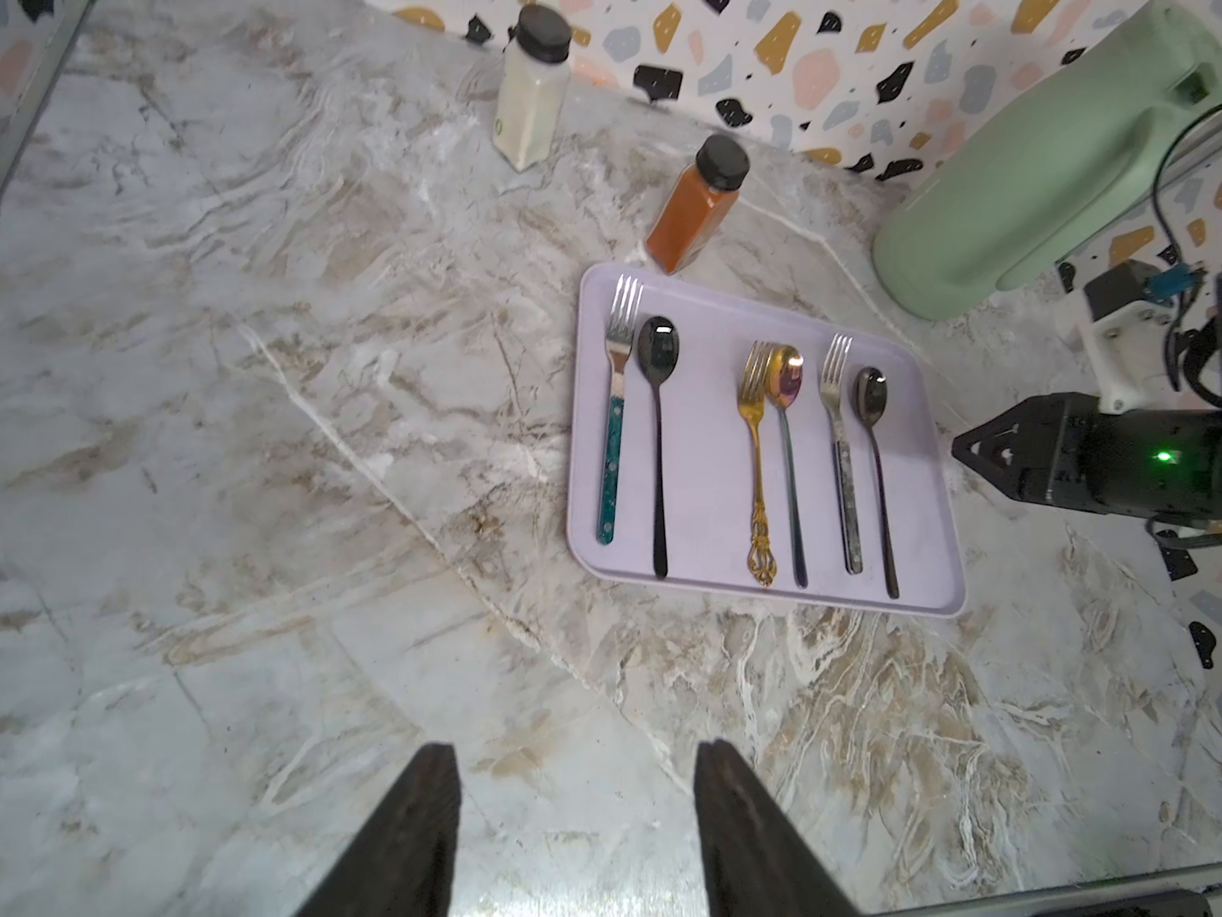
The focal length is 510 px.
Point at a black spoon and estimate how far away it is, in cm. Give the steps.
Location: (660, 335)
Edges: (657, 315), (657, 575)
Apparent size = 575 - 315 = 260 px
Real size ≈ 20.2 cm
Depth = focal length · real size / apparent size = 510 · 20.2 / 260 = 39.6 cm
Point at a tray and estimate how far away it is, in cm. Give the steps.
Location: (721, 322)
Edges: (755, 595), (787, 310)
Apparent size = √((787 - 755)² + (595 - 310)²) = 287 px
Real size ≈ 27.0 cm
Depth = focal length · real size / apparent size = 510 · 27.0 / 287 = 48.0 cm
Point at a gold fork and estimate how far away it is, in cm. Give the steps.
Location: (756, 371)
Edges: (756, 341), (758, 581)
Apparent size = √((758 - 756)² + (581 - 341)²) = 240 px
Real size ≈ 20.2 cm
Depth = focal length · real size / apparent size = 510 · 20.2 / 240 = 42.9 cm
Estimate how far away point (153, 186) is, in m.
0.37
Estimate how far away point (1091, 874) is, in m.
0.42
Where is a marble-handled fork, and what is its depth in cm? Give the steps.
Location: (628, 288)
Edges: (598, 537), (628, 277)
Apparent size = √((628 - 598)² + (537 - 277)²) = 262 px
Real size ≈ 22.4 cm
Depth = focal length · real size / apparent size = 510 · 22.4 / 262 = 43.6 cm
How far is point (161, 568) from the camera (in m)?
0.30
